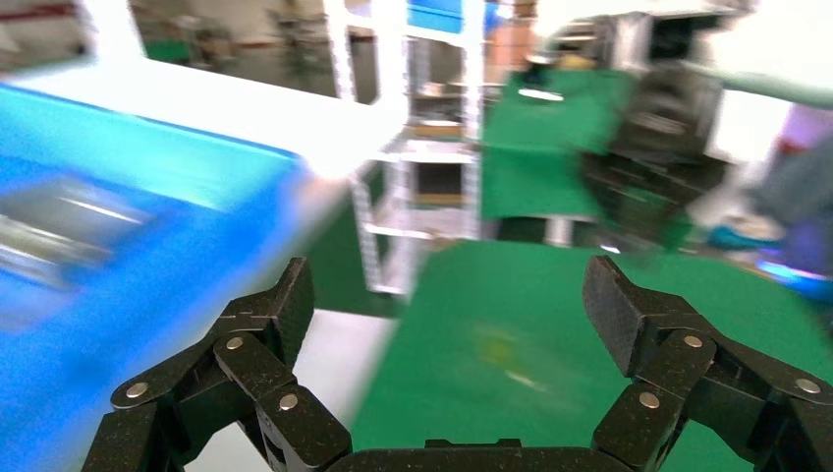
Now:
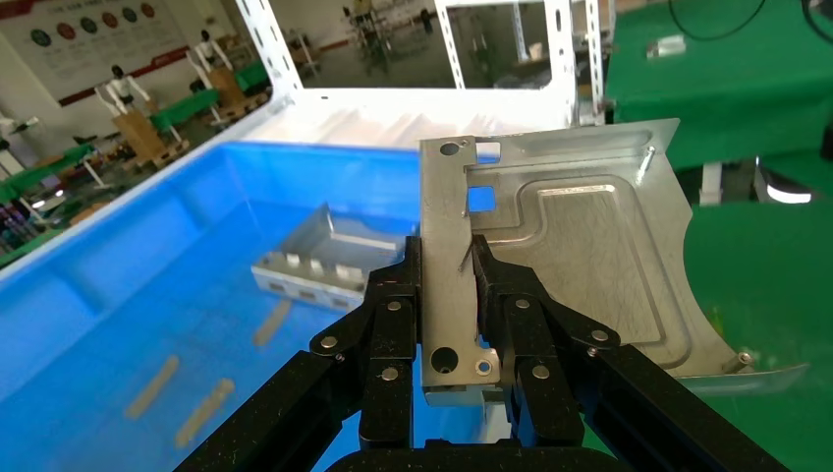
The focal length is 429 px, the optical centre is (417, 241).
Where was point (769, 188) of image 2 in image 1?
[607, 244]
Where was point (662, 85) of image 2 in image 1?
[529, 137]
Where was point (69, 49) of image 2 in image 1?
out of view
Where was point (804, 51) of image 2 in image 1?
hidden
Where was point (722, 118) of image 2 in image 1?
[573, 176]
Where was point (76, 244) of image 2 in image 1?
out of view
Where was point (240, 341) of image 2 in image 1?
out of view
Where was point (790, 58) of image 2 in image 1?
hidden
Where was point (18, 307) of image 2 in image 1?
out of view
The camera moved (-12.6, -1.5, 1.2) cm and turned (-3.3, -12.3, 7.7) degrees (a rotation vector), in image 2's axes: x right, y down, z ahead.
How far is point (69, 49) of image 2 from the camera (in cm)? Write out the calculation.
In image 1: out of view, so can't triangulate
Depth ≈ 413.3 cm
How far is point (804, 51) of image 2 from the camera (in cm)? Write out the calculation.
In image 1: hidden, so can't triangulate
Depth ≈ 114.0 cm
